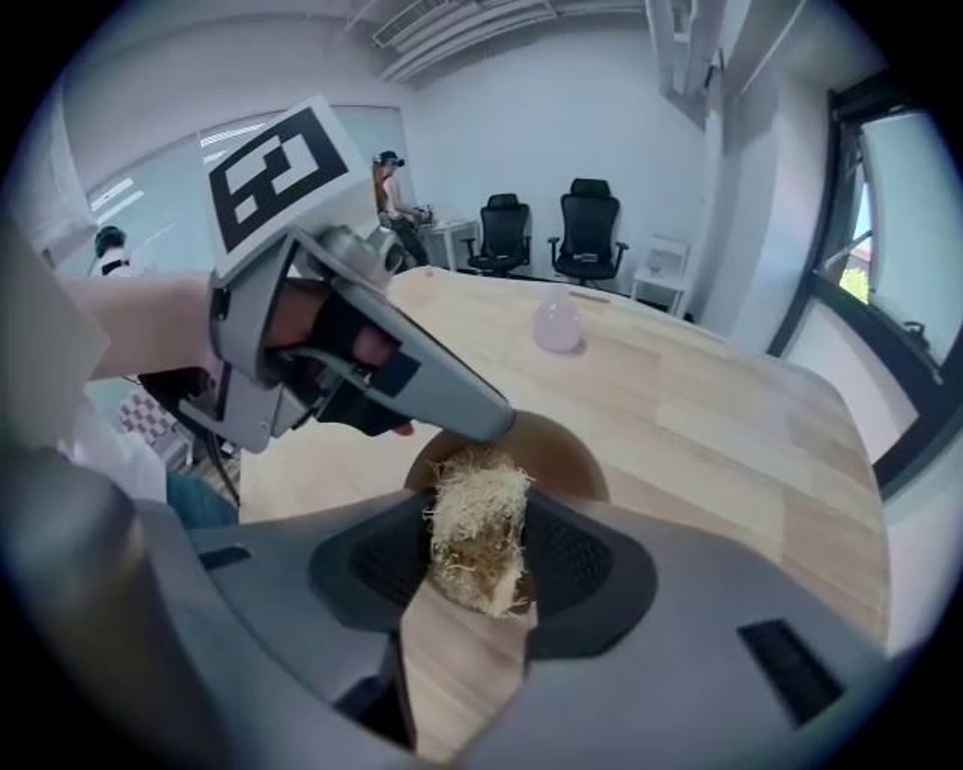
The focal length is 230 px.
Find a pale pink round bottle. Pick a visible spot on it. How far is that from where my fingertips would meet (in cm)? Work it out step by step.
Where the fingertips would meet: pixel (468, 487), depth: about 10.7 cm
Pale pink round bottle: pixel (557, 325), depth: about 32.4 cm
Ahead = object depth - fingertip depth = 32.4 - 10.7 = 21.7 cm
Right of the fingertips: about 11.9 cm
Down from the fingertips: about -13.5 cm
Distance = sqrt(ahead^2 + right^2 + down^2) = sqrt(21.7^2 + 11.9^2 + (-13.5)^2) = 28.2 cm
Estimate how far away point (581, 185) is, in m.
1.571
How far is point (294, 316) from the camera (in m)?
0.069
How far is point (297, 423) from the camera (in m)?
0.097
